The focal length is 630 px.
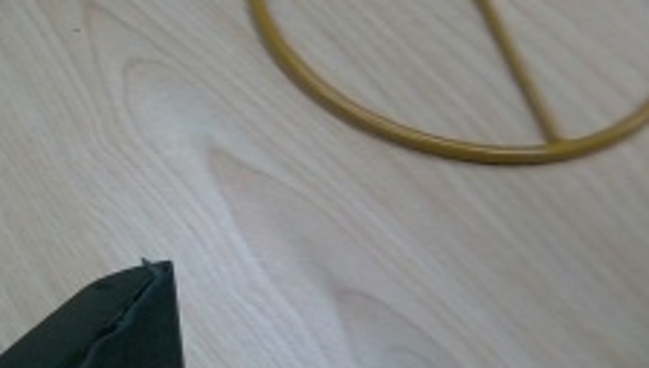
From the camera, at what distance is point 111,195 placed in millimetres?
176

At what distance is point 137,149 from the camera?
0.185 meters

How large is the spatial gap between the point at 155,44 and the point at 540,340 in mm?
145

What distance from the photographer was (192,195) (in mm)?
177

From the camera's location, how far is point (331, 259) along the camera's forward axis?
0.167 m

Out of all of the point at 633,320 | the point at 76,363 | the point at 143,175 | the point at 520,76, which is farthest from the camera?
the point at 520,76

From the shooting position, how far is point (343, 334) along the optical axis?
0.155 m

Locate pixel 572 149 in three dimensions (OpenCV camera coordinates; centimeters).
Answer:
(7.5, -1.1, 18.6)

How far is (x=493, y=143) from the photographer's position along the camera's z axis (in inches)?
7.49

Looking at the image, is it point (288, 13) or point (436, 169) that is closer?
point (436, 169)

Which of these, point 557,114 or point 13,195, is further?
point 557,114

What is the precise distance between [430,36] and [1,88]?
131 millimetres

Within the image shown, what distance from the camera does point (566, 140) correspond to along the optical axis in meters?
0.190

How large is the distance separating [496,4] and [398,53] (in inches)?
1.78

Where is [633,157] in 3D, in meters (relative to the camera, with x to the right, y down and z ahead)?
(0.096, -0.008, 0.189)

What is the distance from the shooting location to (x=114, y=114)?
191mm

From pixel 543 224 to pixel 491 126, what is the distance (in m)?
0.037

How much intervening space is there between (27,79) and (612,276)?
0.177 m

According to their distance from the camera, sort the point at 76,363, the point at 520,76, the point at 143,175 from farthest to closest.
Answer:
the point at 520,76
the point at 143,175
the point at 76,363

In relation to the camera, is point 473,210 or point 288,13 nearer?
point 473,210

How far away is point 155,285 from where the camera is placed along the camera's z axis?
8.4 centimetres

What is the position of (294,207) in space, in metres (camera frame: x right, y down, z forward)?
(-0.008, 0.007, 0.176)

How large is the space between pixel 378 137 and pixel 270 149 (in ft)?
0.104
